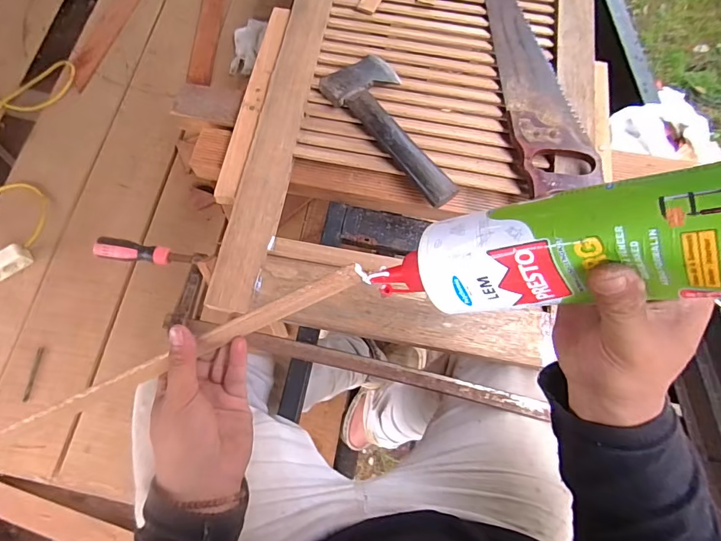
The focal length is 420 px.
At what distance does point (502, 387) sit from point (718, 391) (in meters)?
1.365

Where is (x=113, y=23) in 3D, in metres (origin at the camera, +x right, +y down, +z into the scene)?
(-0.739, -0.738, 1.177)

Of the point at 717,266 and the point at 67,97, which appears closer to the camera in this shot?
the point at 717,266

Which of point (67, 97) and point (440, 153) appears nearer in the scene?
point (440, 153)

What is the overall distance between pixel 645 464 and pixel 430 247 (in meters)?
0.196

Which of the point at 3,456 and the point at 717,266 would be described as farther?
the point at 3,456

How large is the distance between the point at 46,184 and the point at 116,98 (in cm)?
29.9

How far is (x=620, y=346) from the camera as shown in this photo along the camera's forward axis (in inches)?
9.18

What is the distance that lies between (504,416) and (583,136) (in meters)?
0.405

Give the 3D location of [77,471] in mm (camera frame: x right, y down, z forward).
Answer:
(-603, 425, 894)

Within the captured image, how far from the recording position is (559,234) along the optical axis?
0.218 meters

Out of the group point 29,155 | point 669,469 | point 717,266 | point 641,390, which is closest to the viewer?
point 717,266

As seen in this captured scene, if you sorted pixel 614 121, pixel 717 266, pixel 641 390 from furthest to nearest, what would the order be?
pixel 614 121, pixel 641 390, pixel 717 266

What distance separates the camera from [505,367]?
0.568 meters

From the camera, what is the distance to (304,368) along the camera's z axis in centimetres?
59.5

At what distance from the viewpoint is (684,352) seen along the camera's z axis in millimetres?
242

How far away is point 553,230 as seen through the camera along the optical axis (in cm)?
22.0

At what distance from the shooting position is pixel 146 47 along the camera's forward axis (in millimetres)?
1163

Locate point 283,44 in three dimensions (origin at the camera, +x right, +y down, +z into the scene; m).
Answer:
(-0.125, -0.364, 0.643)

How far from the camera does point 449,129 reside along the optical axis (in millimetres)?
633

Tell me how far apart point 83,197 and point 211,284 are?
2.439ft

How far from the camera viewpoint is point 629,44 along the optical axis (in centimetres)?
169.5

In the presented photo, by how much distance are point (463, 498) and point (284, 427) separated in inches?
8.85
